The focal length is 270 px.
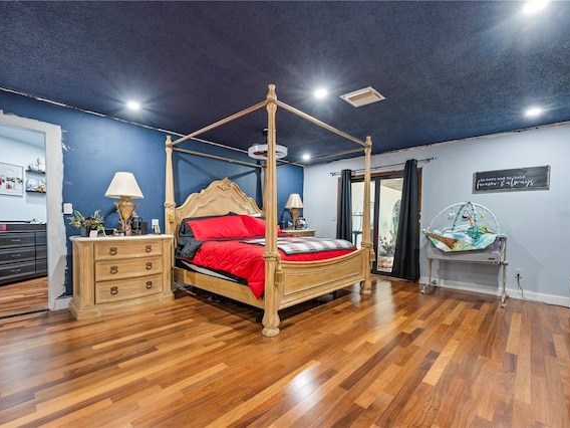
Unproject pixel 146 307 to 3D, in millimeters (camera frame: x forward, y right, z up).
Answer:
(3077, -1608, -1079)

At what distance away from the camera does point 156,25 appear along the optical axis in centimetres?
176

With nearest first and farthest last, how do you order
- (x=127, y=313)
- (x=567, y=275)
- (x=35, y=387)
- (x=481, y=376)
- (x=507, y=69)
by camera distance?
(x=35, y=387), (x=481, y=376), (x=507, y=69), (x=127, y=313), (x=567, y=275)

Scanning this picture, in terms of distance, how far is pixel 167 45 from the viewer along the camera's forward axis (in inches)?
77.2

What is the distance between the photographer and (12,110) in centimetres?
268

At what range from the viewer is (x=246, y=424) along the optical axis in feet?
4.56

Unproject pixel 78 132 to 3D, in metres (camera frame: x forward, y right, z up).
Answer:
(3.10, -2.43, 0.96)

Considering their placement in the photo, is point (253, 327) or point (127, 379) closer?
point (127, 379)

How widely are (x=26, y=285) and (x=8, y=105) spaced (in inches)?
103

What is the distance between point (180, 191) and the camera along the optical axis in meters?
4.09

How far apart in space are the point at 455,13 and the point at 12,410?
11.1ft

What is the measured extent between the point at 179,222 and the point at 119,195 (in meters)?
1.04

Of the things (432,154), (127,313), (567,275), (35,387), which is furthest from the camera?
(432,154)

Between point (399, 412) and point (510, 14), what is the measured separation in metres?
2.42

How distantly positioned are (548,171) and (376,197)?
2328 mm

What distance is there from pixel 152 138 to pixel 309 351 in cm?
335

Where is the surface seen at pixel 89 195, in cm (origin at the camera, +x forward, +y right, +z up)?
(319, -236, 22)

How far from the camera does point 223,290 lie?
2.99m

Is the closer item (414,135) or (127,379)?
(127,379)

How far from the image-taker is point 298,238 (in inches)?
151

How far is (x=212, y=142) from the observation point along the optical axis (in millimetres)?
4452

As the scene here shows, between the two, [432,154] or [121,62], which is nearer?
[121,62]

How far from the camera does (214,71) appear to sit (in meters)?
2.34
